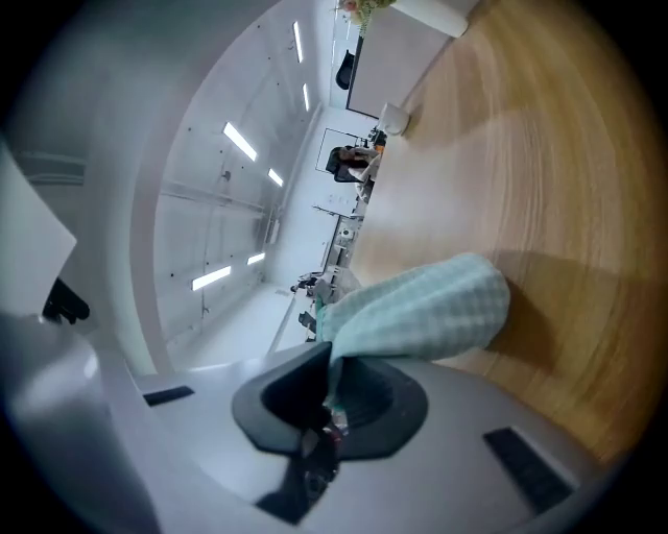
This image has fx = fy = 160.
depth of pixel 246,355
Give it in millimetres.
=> approximately 2968 millimetres
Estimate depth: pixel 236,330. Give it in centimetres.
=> approximately 347.9 centimetres
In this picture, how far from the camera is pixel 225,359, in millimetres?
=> approximately 2642 millimetres
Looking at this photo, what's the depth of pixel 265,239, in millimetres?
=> approximately 5558 millimetres
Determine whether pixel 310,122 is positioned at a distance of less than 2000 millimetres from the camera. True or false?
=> false
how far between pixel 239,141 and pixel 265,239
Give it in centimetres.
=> approximately 377.3 centimetres
